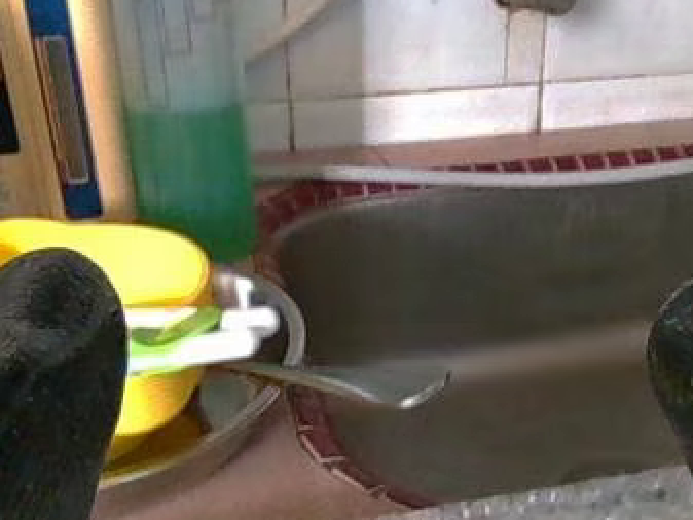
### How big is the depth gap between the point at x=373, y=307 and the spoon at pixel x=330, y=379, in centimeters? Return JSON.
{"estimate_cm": 30.6}

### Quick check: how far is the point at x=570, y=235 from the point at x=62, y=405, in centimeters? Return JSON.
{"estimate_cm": 53.1}

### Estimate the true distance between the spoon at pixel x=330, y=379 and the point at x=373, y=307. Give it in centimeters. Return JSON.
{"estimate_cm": 30.7}

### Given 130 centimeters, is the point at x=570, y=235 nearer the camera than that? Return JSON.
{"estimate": true}

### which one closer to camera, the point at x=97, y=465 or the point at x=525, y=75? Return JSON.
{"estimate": "point at x=97, y=465"}

